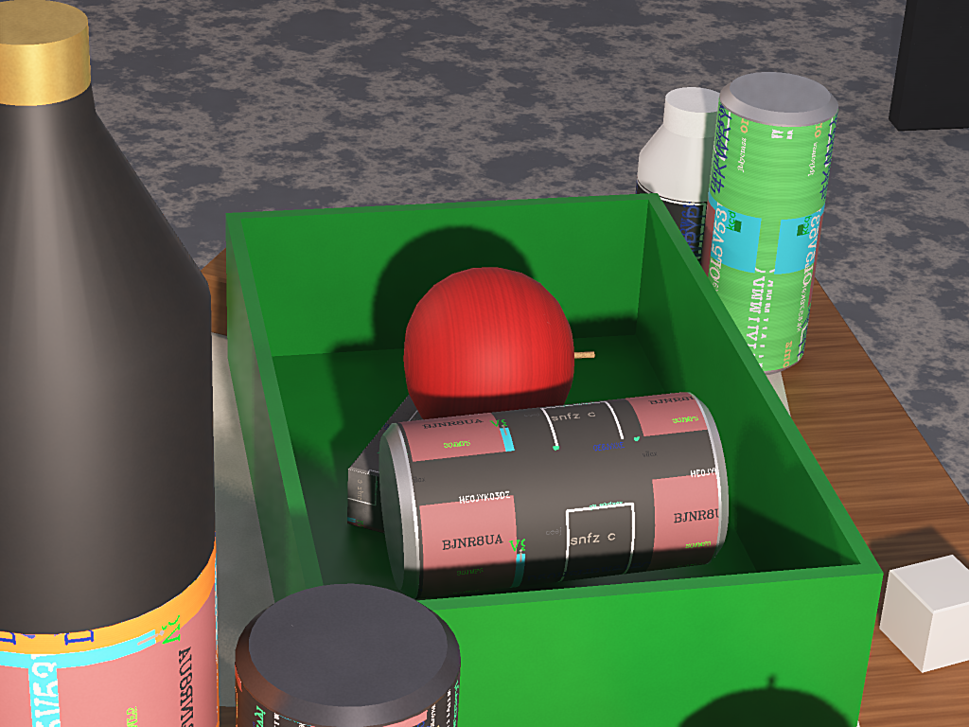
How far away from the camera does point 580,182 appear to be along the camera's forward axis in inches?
118.86

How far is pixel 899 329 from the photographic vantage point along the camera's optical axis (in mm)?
2700

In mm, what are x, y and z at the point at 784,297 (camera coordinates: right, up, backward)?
(137, 30, -996)

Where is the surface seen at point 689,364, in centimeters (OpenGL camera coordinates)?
(9.0, -0.1, -95.7)

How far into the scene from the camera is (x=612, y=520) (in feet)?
2.610

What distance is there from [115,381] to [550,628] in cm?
24.1

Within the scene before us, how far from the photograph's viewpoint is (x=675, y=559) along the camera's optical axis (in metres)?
0.814

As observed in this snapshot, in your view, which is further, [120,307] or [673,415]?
[673,415]

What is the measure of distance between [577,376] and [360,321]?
104 millimetres

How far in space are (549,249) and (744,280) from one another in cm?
9.1

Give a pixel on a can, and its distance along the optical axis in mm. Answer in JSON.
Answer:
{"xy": [768, 207], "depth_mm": 971}

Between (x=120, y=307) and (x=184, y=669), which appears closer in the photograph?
(x=120, y=307)

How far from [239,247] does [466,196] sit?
2027mm

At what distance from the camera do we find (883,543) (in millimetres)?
907

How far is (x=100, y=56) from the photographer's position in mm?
3318

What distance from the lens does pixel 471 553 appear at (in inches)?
31.07

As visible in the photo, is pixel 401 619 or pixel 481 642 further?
pixel 481 642

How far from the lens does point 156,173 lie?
2.979m
